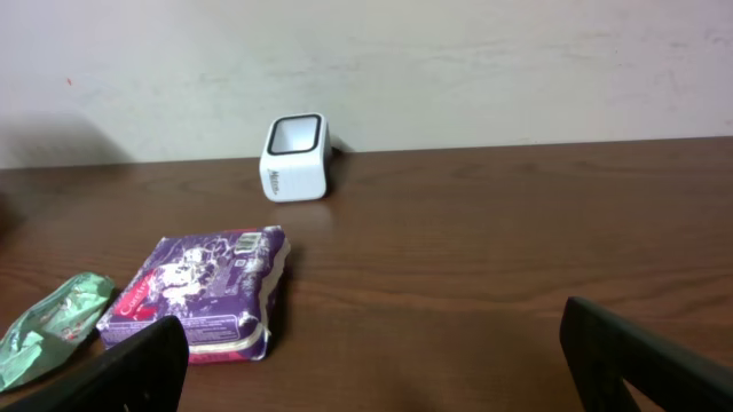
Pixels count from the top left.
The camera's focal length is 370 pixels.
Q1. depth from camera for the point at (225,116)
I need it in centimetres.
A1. 65.0 cm

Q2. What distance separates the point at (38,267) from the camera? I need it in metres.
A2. 0.460 m

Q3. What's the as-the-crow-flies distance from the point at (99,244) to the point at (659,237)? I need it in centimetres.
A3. 64.9 cm

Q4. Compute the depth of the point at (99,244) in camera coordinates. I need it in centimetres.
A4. 48.7 cm

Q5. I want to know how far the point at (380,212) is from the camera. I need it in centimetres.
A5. 46.6 cm

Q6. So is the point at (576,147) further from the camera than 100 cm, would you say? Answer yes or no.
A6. No

